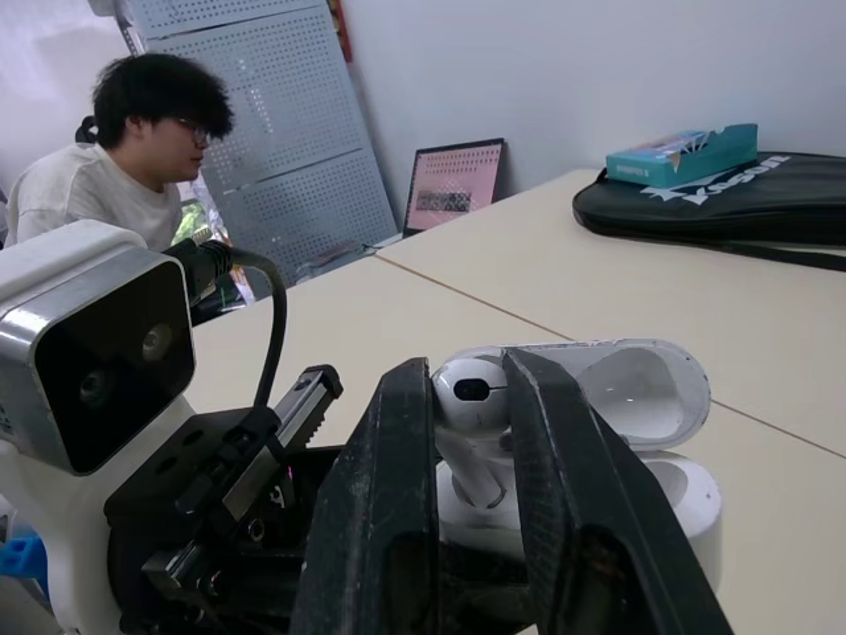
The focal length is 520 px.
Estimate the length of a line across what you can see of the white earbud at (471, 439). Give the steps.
Physical size ≈ 2.9 cm
Edges: (468, 358), (475, 505)
Size in the image = √((475 − 468)² + (505 − 358)²) = 147 px
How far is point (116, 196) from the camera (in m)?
0.964
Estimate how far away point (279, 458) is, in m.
0.142
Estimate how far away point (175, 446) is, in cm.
13.4
